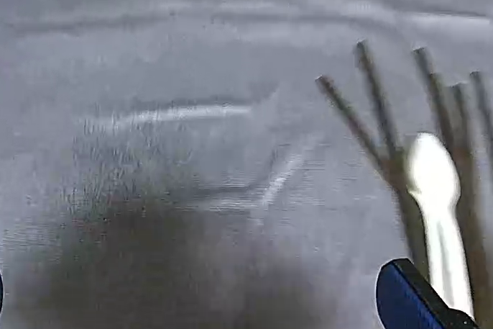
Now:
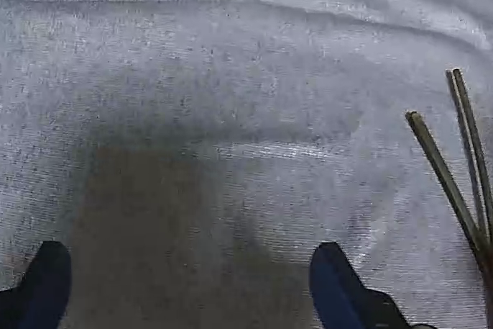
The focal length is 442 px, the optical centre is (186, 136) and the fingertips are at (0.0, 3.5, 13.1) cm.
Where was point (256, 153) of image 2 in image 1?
[195, 116]
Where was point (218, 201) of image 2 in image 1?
[167, 151]
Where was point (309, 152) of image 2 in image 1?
[236, 112]
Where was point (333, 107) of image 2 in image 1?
[257, 79]
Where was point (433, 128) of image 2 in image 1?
[343, 86]
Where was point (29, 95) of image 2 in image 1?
[27, 91]
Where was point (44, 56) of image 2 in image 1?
[37, 64]
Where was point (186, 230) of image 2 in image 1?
[144, 172]
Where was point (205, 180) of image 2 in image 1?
[158, 137]
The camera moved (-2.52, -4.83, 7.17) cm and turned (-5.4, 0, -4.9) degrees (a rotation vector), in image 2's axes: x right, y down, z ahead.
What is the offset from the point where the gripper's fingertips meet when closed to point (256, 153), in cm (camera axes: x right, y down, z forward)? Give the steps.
Same point in image 1: (195, 116)
Lens distortion: small
Corrected for the turn = (195, 116) rotated by (5.4, 0, 4.9) degrees = (199, 75)
Parallax in y = 75 − 153 = -78 px
Pixels from centre = 75 − 136 = -61 px
Depth = (focal length × move down − pixels from centre × move ahead) ÷ parallax = (442 × (-4.83) − (-61) × 7.17) ÷ (-78) = (-2134.86 − (-437.37)) ÷ (-78) = -1697.49 ÷ (-78) = 21.8 cm
Right of the camera = (x − centre x) × depth ÷ focal length = (256 − 186) × 21.8 ÷ 442 = 3.5 cm
Down from the camera = (y − centre y) × depth ÷ focal length = (153 − 136) × 21.8 ÷ 442 = 0.8 cm
Offset = (right, down, depth) − fingertips = (3.5, 0.8, 21.8) − (0.0, 3.5, 13.1) = (3.5, -2.7, 8.7) cm
Between the fingers? no
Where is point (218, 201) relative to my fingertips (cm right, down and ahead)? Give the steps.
Same point in image 1: (167, 151)
Lens distortion: small
Corrected for the turn = (167, 151) rotated by (5.4, 0, 4.9) degrees = (168, 108)
Parallax in y = 108 − 201 = -93 px
Pixels from centre = 108 − 136 = -28 px
Depth = (focal length × move down − pixels from centre × move ahead) ÷ parallax = (442 × (-4.83) − (-28) × 7.17) ÷ (-93) = (-2134.86 − (-200.76)) ÷ (-93) = -1934.1 ÷ (-93) = 20.8 cm
Right of the camera = (x − centre x) × depth ÷ focal length = (218 − 186) × 20.8 ÷ 442 = 1.5 cm
Down from the camera = (y − centre y) × depth ÷ focal length = (201 − 136) × 20.8 ÷ 442 = 3.1 cm
Offset = (right, down, depth) − fingertips = (1.5, 3.1, 20.8) − (0.0, 3.5, 13.1) = (1.5, -0.4, 7.7) cm
Between the fingers? no
